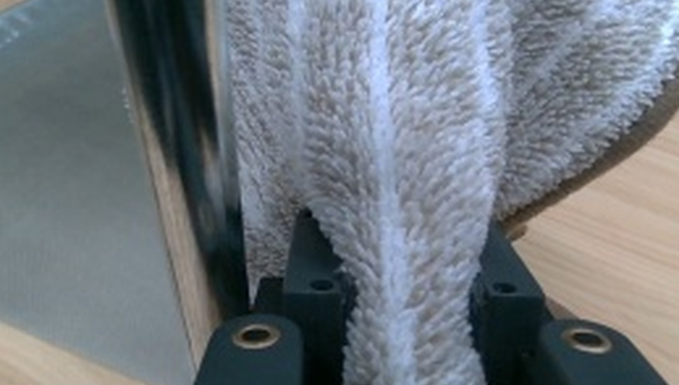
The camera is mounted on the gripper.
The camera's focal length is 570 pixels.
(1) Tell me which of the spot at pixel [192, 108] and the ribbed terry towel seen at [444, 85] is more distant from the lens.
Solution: The ribbed terry towel seen at [444, 85].
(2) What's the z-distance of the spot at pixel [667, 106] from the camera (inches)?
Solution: 4.3 inches.
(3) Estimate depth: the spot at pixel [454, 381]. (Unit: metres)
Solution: 0.078 metres.
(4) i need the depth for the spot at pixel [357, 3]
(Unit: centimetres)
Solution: 10.7 centimetres.
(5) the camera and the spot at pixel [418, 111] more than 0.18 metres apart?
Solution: No.
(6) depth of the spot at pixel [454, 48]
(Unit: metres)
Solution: 0.101 metres.
